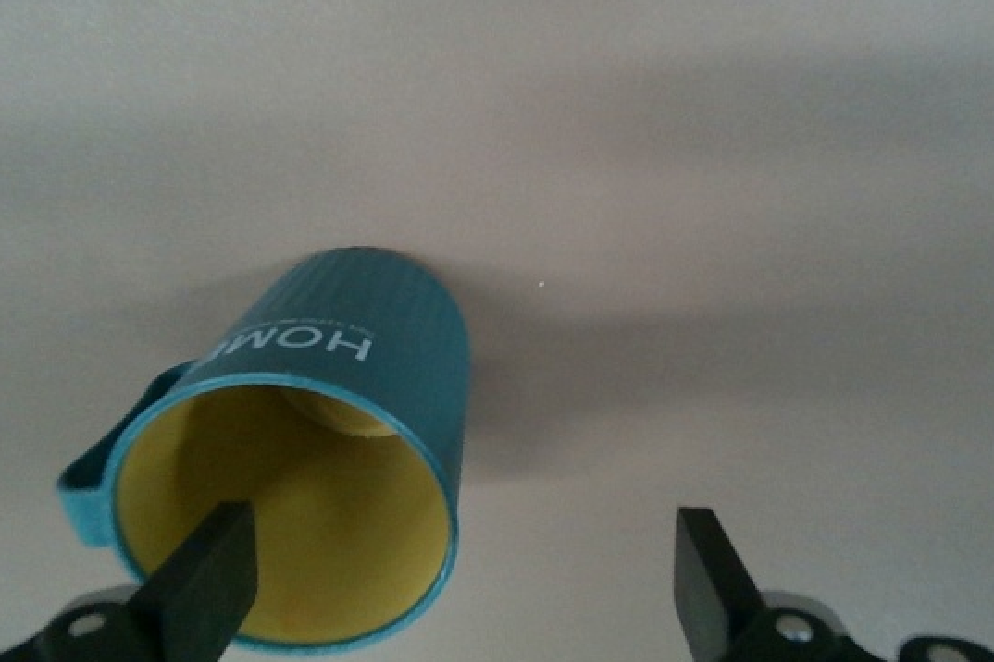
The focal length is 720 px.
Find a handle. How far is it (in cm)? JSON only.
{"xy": [84, 498], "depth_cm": 18.6}
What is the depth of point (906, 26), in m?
0.22
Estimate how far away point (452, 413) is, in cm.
19.4
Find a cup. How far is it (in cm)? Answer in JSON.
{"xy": [323, 411], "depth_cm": 26.4}
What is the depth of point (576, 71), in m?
0.22
